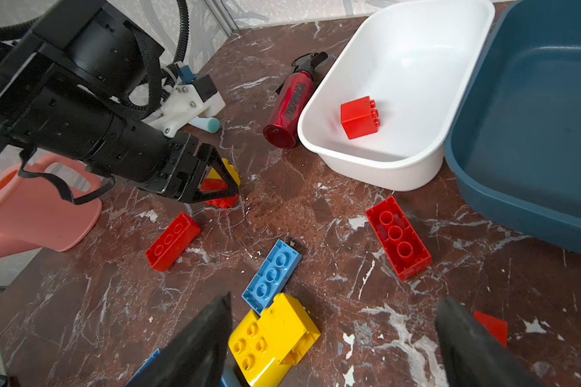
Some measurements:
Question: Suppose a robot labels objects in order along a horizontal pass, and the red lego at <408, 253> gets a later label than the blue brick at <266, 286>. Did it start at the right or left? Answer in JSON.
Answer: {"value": "left"}

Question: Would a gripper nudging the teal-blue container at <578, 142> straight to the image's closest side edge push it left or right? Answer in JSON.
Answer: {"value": "right"}

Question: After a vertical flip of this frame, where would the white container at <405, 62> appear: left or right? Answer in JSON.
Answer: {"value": "right"}

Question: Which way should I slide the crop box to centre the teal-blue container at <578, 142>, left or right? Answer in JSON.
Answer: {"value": "right"}

